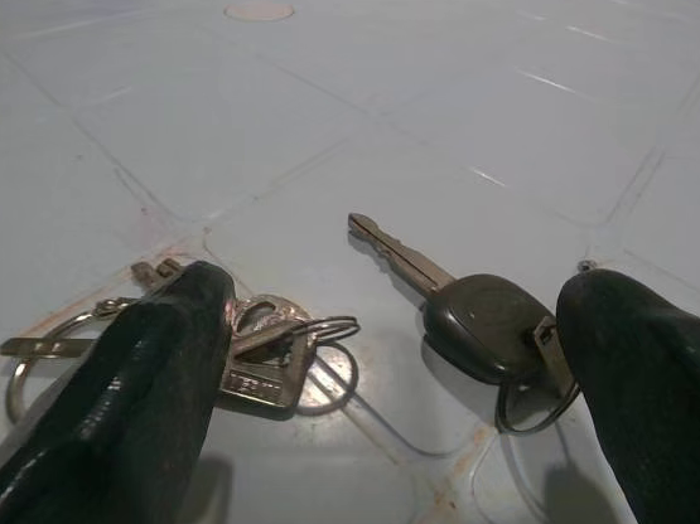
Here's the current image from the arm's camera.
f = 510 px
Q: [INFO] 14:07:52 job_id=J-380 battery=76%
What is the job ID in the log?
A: The job ID is J-380.
Q: What's the z-distance of the black-headed key located at x=484, y=324 from the camera, in centimeters? No need to be exact.
A: About 13 cm.
Q: Give me the depth of pixel x=10, y=406. [centimeters] No need to be exact.
A: About 11 cm.
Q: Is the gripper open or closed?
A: The gripper is open.
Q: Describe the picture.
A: Two dark gripper fingers reach over a pale, tile-patterned surface where a black-headed key and other metal keys on rings are lying.
Q: Please tell me the depth of pixel x=418, y=11 as seen from the camera. [centimeters] No need to be exact.
A: About 34 cm.
Q: Using depth, how far is pixel x=574, y=334 from the black-headed key located at x=484, y=324, in centimeters? No need to be exact.
A: About 3 cm.
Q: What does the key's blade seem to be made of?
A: The key's blade seems to be made of metal.
